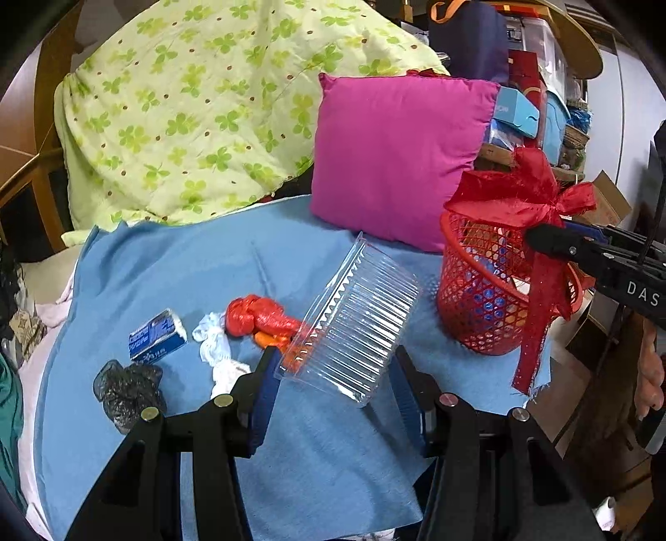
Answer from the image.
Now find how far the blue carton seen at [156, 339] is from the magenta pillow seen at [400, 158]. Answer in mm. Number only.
483
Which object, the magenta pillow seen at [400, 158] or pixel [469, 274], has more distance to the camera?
magenta pillow seen at [400, 158]
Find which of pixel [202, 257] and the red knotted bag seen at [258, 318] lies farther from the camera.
pixel [202, 257]
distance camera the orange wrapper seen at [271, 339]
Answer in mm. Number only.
301
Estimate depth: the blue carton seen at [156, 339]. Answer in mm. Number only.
281
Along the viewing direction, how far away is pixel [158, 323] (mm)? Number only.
301
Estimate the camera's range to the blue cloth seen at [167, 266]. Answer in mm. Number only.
487
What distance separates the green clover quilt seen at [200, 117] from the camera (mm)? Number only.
720
